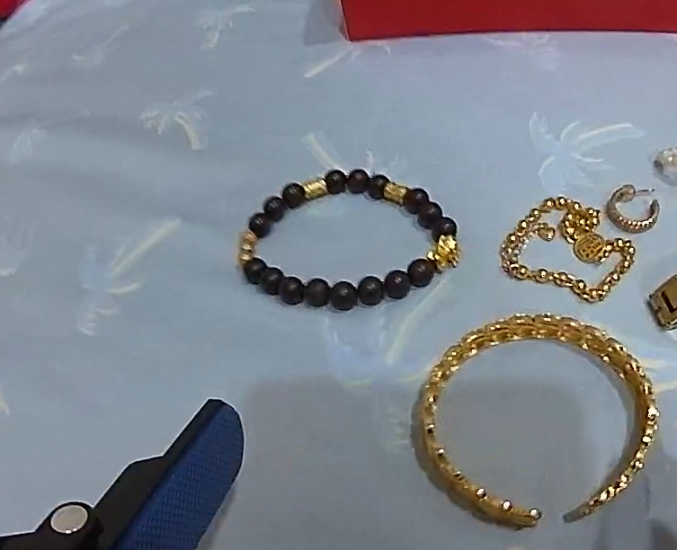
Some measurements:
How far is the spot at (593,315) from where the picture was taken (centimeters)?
14.6 centimeters from the camera.
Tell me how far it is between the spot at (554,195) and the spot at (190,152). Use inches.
roughly 5.8 inches
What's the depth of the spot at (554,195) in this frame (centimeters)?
It's roughly 17.6 centimeters from the lens.
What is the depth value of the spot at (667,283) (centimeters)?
Around 13.7 centimeters.
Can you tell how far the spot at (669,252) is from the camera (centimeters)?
Approximately 15.2 centimeters.
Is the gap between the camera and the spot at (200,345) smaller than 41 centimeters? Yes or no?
Yes
